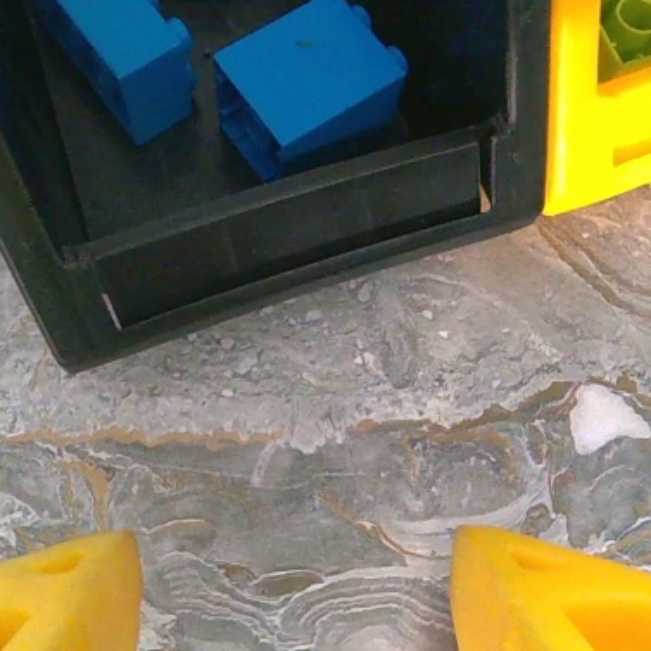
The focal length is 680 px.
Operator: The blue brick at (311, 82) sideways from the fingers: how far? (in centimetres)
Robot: 0.5 right
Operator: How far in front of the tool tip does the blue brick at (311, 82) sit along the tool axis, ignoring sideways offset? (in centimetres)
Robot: 10.8
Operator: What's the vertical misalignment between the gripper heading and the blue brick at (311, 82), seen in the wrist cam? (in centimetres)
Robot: 5.1 up
